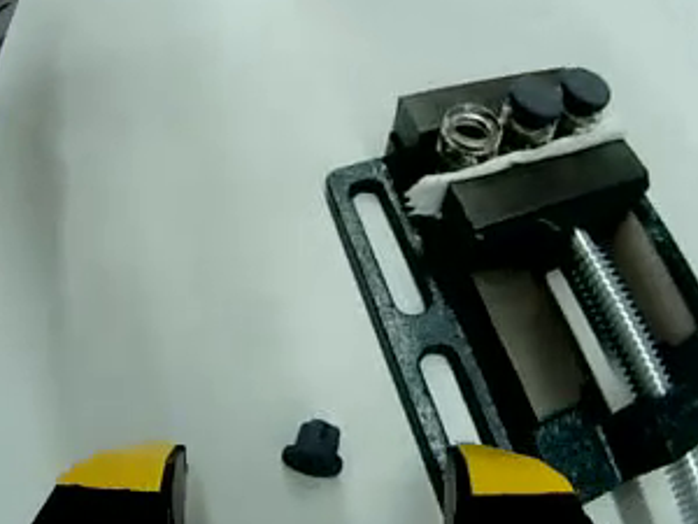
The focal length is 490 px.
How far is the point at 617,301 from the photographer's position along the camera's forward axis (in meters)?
0.139

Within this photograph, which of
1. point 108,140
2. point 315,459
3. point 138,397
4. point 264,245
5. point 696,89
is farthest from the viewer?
point 696,89

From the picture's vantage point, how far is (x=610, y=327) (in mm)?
140

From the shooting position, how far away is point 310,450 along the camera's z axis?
139 millimetres

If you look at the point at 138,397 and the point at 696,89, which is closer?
the point at 138,397

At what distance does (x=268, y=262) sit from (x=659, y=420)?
0.147 meters

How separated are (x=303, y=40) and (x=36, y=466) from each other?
0.245 meters

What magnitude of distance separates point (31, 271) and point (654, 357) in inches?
9.36

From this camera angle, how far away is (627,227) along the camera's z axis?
165 millimetres

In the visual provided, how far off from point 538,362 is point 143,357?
0.443ft

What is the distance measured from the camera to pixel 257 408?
16.0 centimetres

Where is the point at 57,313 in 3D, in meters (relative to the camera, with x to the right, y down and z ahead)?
(-0.116, 0.023, 0.173)

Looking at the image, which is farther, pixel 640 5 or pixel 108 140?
pixel 640 5

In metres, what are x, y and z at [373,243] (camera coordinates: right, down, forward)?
(0.009, -0.007, 0.190)

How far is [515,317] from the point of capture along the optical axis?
15.0 centimetres

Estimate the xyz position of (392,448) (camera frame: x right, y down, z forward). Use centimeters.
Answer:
(1.5, 6.1, 15.5)

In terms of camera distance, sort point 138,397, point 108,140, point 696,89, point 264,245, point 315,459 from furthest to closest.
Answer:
point 696,89, point 108,140, point 264,245, point 138,397, point 315,459

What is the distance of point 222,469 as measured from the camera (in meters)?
0.150

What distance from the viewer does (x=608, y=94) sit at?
0.483 ft

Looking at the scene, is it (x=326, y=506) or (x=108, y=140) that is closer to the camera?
(x=326, y=506)

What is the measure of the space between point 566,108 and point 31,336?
8.64 inches

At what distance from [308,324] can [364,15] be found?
0.633ft

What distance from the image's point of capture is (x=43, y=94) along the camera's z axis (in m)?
0.236
